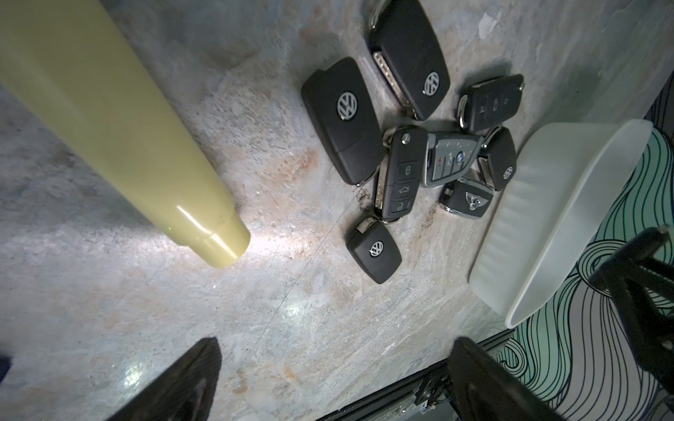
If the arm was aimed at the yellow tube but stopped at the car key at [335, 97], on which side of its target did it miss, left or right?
right
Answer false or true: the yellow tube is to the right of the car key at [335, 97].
false
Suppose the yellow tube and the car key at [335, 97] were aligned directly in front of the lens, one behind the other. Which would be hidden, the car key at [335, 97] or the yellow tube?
the car key
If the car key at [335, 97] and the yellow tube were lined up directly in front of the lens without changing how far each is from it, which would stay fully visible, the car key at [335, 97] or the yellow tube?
the yellow tube
